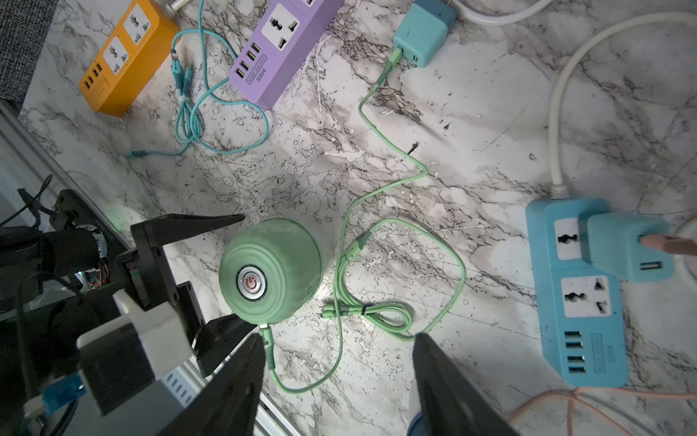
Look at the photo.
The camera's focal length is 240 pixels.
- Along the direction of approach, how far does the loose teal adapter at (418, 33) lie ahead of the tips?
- 0.219 metres
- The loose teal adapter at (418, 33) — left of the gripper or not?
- No
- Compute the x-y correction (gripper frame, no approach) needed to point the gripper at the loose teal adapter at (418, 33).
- Right 0.074 metres, then up 0.126 metres
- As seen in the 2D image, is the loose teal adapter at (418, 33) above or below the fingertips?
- Above
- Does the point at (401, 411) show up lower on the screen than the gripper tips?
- Yes
